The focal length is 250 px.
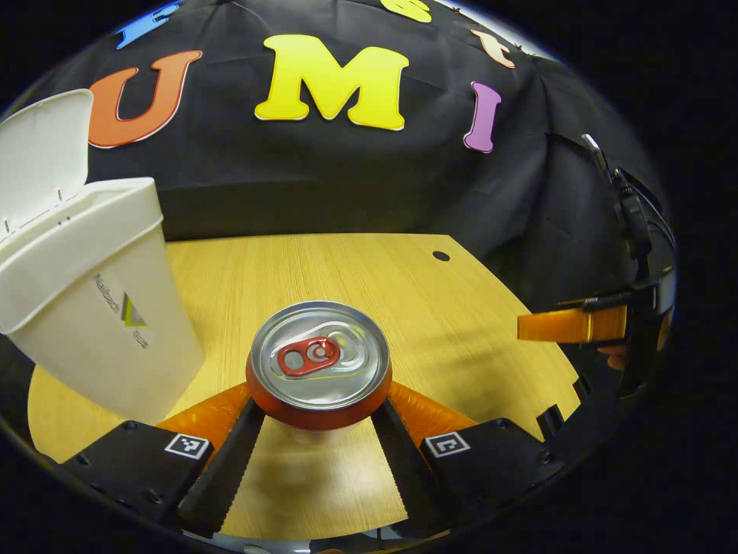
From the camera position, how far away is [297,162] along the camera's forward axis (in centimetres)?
45.0

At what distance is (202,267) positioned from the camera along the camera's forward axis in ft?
1.415

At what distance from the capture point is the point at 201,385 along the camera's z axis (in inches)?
9.36

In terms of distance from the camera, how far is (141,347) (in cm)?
14.1

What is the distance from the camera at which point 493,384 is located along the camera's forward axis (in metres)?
0.354

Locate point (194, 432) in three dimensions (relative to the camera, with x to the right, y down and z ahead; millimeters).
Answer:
(-69, 75, 63)

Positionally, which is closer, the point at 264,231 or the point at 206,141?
the point at 206,141

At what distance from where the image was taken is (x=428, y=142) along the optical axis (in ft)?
1.719

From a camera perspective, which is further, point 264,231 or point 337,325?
point 264,231

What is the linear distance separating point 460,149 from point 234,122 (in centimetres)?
56.5

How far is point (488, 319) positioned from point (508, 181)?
1.812 ft

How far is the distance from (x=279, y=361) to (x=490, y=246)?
884 mm

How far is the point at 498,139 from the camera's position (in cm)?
58.2

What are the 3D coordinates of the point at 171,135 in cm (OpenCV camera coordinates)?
(-37.0, -33.5, 29.1)

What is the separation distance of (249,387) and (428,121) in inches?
26.44

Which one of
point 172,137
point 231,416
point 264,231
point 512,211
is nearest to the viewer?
point 231,416

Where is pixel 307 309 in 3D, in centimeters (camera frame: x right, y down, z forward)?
(-2.9, 1.8, 11.2)

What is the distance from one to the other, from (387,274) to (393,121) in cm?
40.9

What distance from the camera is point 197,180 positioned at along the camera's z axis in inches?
14.87

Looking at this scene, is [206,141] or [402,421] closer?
[402,421]

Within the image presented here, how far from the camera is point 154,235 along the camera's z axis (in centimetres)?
14.6

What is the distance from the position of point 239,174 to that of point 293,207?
0.154 m

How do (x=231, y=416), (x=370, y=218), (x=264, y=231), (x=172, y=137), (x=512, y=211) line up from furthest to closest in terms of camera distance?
(x=512, y=211), (x=370, y=218), (x=264, y=231), (x=172, y=137), (x=231, y=416)
